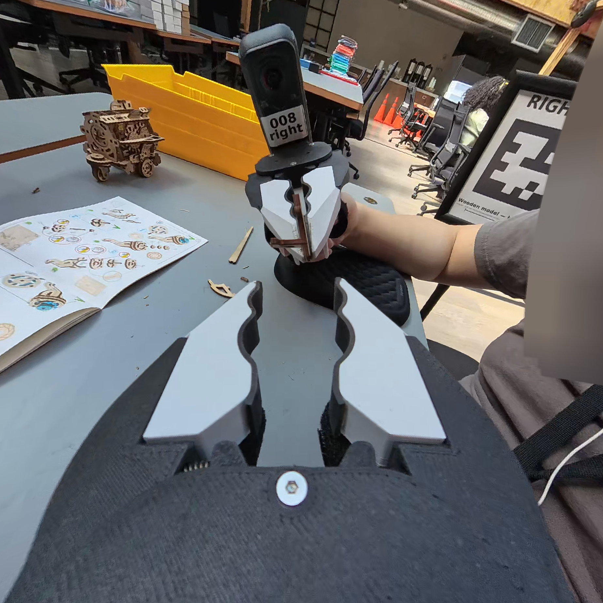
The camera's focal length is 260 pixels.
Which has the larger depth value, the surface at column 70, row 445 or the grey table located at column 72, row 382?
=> the grey table located at column 72, row 382
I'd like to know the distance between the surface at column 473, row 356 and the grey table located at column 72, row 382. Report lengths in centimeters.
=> 174.4 cm
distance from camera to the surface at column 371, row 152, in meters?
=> 4.677 m
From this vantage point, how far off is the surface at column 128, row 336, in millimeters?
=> 219 mm
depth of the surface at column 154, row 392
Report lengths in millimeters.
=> 73 mm
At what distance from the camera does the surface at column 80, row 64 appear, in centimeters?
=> 338.1 cm
